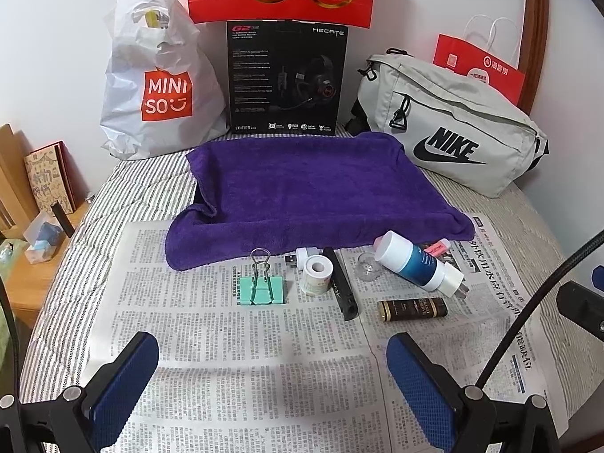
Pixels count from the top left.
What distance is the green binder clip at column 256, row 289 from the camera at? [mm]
That's 259 millimeters.

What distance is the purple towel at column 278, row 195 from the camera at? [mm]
That's 364 millimeters.

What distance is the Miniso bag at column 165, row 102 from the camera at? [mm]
That's 358 millimeters.

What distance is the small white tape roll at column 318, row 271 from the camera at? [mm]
That's 266 millimeters.

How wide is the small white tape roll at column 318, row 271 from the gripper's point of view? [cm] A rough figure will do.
Best guess: 3 centimeters.

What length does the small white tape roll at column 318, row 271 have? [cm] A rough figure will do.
4 centimeters.

